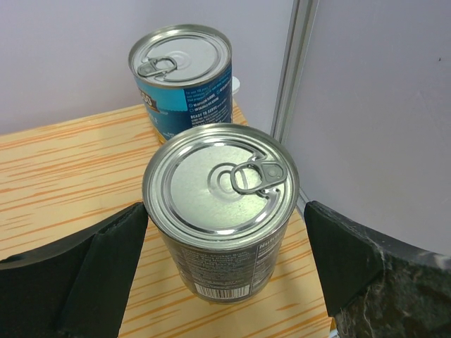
Left or right: where is the blue tin at (x=182, y=77) relative to the jaws?
[A] left
[B] right
-> [A] left
how far is the hand from the dark tin at (x=220, y=186) at the finger tips
In cm, please.
-> 1.1 centimetres
Looking down the gripper's axis, how far ahead of the tips is the blue tin at (x=182, y=77)?
[A] 20.9 centimetres
[B] 11.9 centimetres
-> [B] 11.9 centimetres
